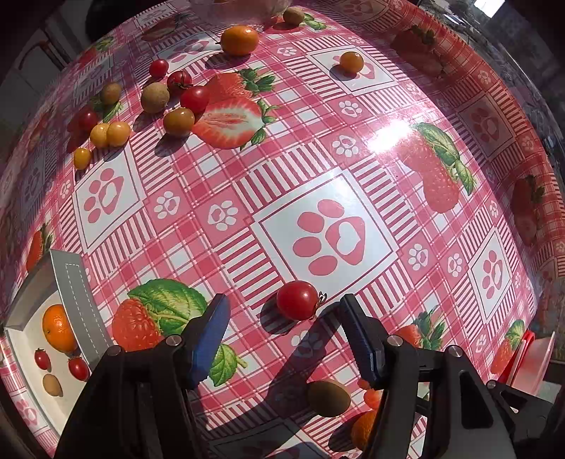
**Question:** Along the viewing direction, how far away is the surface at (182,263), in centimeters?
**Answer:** Around 12.6 centimetres

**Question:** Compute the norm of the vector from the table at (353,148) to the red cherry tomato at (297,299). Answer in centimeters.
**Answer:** Around 11.2 centimetres

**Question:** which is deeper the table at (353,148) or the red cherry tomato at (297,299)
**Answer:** The table

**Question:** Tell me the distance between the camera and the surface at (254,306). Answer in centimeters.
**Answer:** Around 12.5 centimetres

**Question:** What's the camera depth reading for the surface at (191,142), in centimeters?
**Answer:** Around 13.7 centimetres

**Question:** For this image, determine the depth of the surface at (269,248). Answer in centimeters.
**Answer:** Around 13.0 centimetres

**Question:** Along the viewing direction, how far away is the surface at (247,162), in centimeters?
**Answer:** Around 13.6 centimetres

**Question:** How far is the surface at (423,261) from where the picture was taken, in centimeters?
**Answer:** Around 13.5 centimetres

